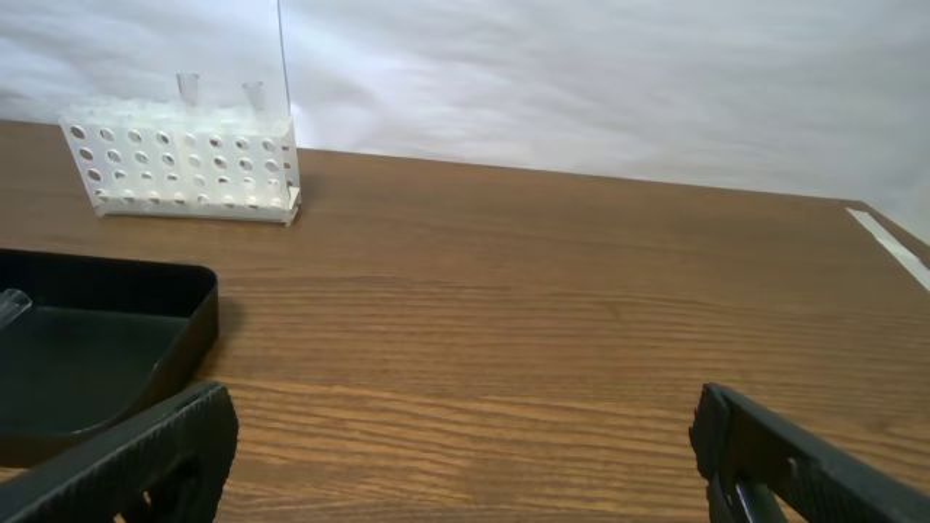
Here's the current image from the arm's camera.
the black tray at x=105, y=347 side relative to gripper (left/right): Left
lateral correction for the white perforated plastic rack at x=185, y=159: Left
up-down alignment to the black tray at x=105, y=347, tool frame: Down 12.2 centimetres
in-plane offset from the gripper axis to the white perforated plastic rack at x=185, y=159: Left 25.6 centimetres and down 4.3 centimetres
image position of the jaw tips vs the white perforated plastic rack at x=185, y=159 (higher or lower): Lower
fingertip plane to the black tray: 17.1 centimetres
